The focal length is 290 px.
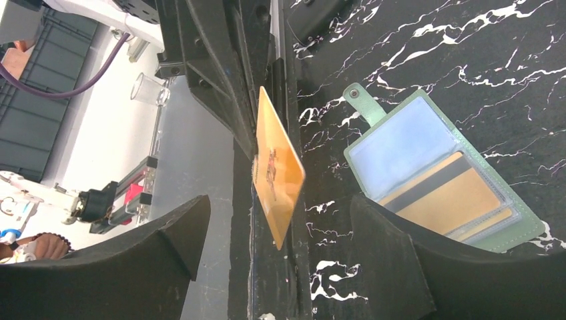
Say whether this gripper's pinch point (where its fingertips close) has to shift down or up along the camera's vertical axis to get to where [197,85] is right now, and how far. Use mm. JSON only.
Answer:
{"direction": "up", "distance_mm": 72}

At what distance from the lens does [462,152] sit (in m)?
0.236

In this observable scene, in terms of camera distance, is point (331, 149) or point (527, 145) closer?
point (527, 145)

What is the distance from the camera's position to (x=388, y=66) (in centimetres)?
32.8

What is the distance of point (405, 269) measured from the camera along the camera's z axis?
0.082 metres

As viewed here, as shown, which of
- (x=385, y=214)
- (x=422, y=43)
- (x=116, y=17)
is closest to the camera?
(x=385, y=214)

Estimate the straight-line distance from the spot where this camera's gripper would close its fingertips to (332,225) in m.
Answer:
0.190

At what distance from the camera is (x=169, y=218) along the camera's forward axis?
0.107 meters

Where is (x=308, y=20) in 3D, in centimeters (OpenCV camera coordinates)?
(3.7, -21.7, 43.8)

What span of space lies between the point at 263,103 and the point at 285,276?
0.267 m

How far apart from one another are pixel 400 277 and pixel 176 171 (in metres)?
0.678

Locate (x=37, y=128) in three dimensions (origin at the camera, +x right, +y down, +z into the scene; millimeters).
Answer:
(-1619, -229, 1883)

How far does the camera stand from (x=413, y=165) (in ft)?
0.869

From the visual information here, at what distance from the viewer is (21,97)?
1874 millimetres

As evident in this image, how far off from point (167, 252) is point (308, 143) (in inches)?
12.12

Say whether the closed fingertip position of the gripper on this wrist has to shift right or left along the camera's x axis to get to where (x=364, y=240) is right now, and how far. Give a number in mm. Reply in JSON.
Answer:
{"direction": "right", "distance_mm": 42}

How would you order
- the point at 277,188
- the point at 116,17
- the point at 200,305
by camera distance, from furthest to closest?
the point at 200,305 > the point at 116,17 > the point at 277,188

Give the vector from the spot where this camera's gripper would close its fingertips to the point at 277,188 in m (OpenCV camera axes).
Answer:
(0.005, -0.004, 0.005)

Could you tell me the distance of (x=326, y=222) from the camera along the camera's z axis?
0.329 meters

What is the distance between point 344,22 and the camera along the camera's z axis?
1.332ft

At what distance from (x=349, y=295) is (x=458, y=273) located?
0.826ft

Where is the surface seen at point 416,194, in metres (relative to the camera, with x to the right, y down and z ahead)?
(0.116, 0.027, 0.251)

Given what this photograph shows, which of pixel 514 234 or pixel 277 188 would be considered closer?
pixel 277 188

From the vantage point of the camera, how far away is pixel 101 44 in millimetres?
2347

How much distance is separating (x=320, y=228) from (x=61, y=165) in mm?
2185

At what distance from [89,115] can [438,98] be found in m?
2.387

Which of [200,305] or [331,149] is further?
[200,305]
